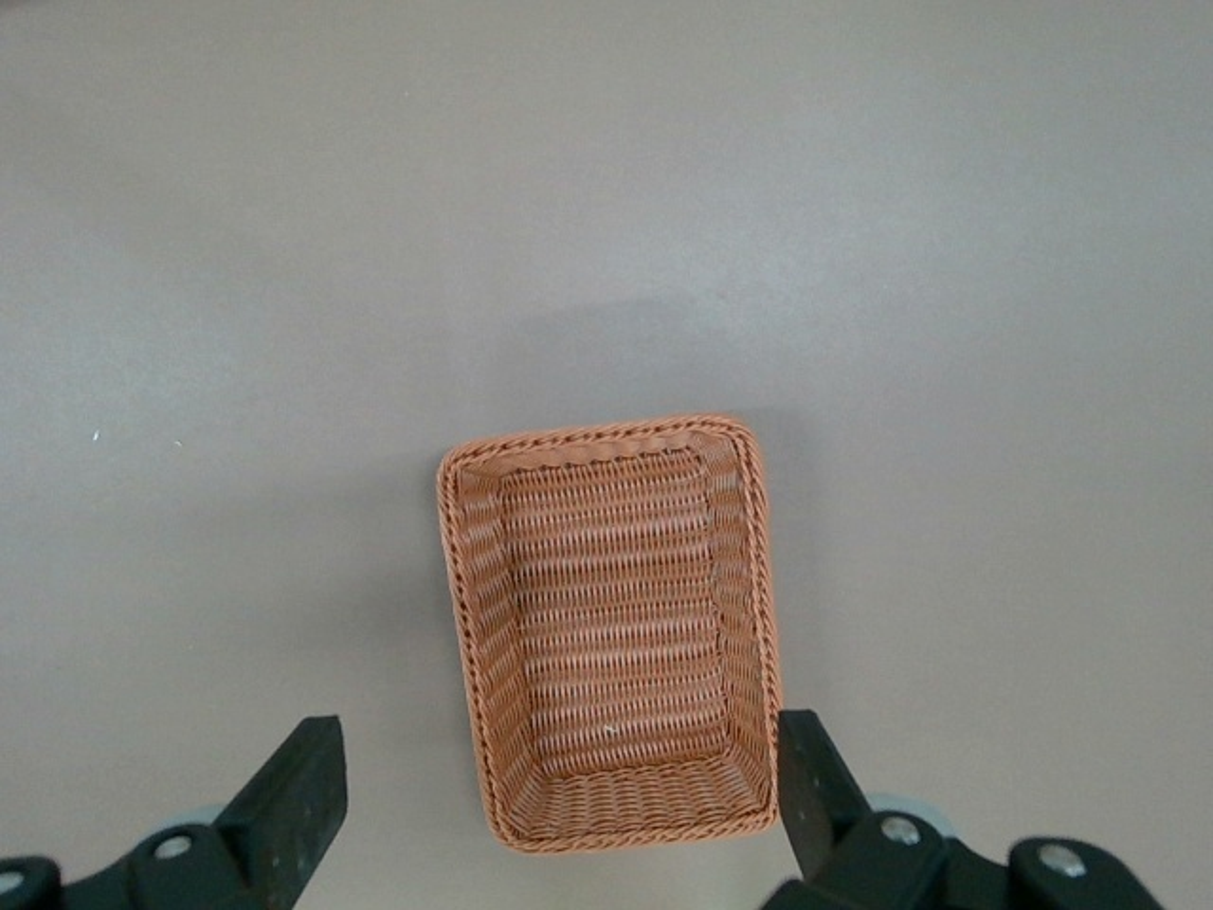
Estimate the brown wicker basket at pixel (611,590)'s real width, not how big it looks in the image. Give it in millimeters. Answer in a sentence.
I'd estimate 242 mm.
